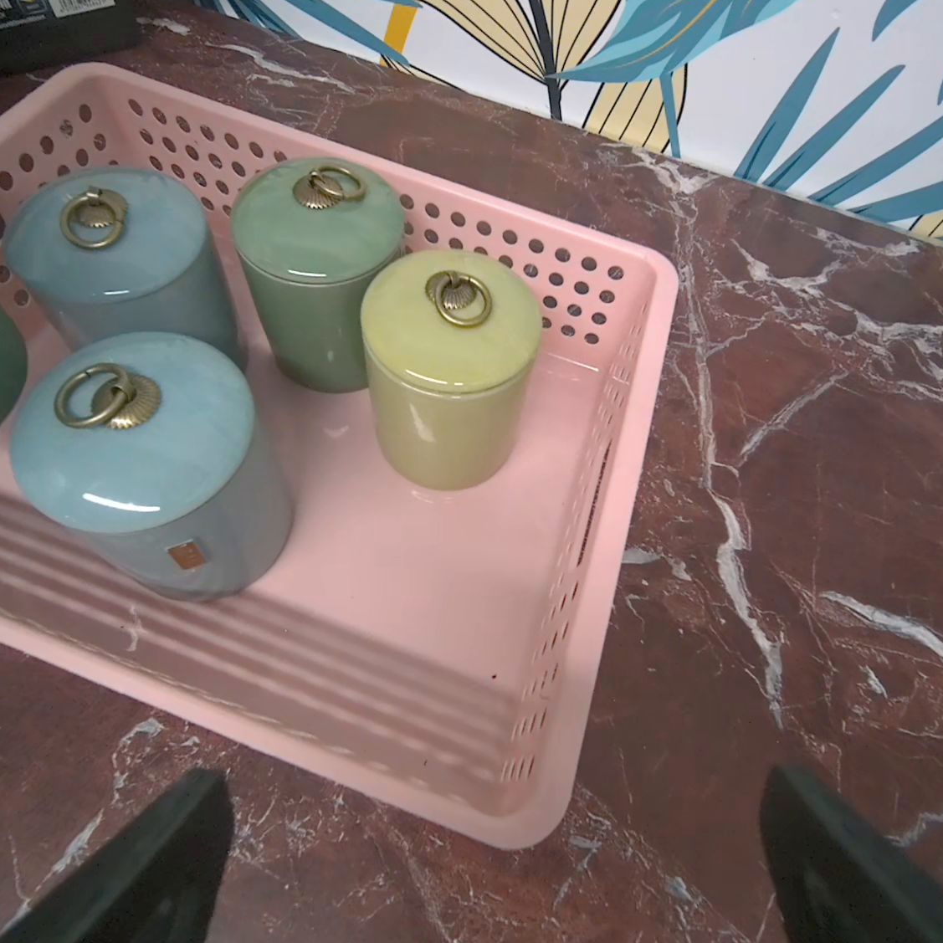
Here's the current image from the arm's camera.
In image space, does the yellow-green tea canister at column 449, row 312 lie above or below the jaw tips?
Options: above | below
above
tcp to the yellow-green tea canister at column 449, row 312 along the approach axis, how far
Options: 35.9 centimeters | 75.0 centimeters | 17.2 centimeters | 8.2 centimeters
17.2 centimeters
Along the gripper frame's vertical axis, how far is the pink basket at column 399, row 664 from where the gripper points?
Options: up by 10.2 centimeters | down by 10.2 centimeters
down by 10.2 centimeters
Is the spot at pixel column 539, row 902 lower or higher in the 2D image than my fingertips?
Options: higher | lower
lower
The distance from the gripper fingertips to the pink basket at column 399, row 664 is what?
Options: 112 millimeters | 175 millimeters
175 millimeters
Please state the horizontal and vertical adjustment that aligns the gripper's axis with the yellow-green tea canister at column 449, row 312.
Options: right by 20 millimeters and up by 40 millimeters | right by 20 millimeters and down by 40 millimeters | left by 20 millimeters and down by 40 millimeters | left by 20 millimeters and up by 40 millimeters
left by 20 millimeters and up by 40 millimeters
